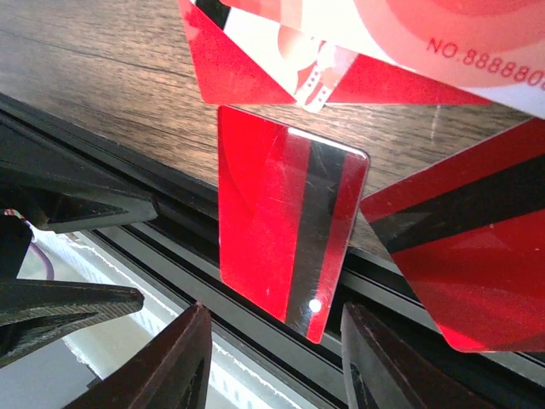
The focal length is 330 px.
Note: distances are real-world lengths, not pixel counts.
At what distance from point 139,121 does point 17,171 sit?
5.3 cm

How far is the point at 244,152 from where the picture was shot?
112 mm

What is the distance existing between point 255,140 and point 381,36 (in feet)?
0.161

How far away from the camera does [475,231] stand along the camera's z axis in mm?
77

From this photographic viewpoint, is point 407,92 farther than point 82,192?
No

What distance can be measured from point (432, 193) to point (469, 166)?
0.42 inches

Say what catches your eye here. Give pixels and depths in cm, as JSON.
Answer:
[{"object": "red-and-white card", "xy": [426, 20], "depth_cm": 6.3}]

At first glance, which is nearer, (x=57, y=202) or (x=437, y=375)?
(x=437, y=375)

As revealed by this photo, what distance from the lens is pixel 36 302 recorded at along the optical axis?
0.378 ft

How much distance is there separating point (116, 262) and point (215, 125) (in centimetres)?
17.1

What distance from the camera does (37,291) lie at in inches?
4.58

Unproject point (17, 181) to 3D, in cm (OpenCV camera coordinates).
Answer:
(-10.8, -1.0, 14.0)

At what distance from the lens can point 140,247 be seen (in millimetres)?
202

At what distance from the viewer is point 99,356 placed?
0.487m

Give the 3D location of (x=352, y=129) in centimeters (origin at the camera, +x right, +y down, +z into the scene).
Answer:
(2.1, -1.9, 8.5)

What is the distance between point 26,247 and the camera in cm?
17.8

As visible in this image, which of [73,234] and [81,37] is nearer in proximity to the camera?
[81,37]

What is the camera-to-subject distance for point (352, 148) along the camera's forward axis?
0.087 m
